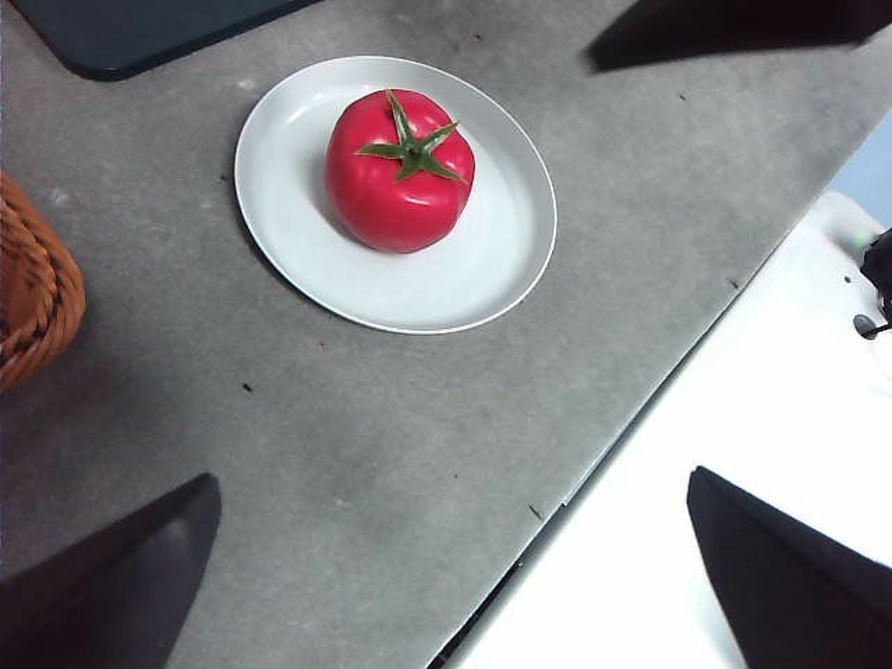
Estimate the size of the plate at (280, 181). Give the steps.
Actual size ≈ 18.8 cm
Edge pixels: (247, 121), (543, 269)
Size in pixels = √((543 - 247)² + (269 - 121)²) = 331 px
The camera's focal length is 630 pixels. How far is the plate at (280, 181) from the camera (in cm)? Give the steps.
Distance = focal length × actual size / size in pixels = 630 × 18.8 / 331 = 35.8 cm
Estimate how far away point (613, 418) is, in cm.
36.7
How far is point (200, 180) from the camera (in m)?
0.348
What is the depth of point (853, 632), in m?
0.077
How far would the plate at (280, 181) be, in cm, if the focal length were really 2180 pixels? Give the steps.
Distance = focal length × actual size / size in pixels = 2180 × 18.8 / 331 = 123.8 cm
